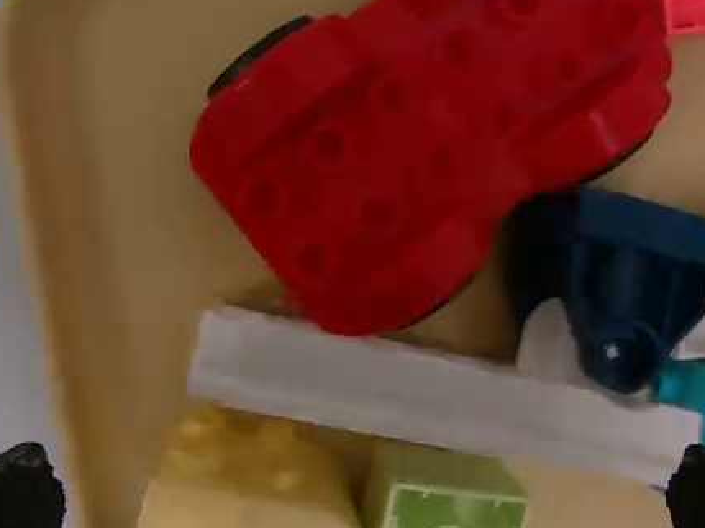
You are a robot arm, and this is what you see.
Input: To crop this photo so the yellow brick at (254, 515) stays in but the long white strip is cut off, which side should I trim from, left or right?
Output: right
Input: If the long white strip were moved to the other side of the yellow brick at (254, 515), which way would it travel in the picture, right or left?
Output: left
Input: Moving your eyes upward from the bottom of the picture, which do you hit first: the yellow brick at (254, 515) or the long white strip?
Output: the yellow brick
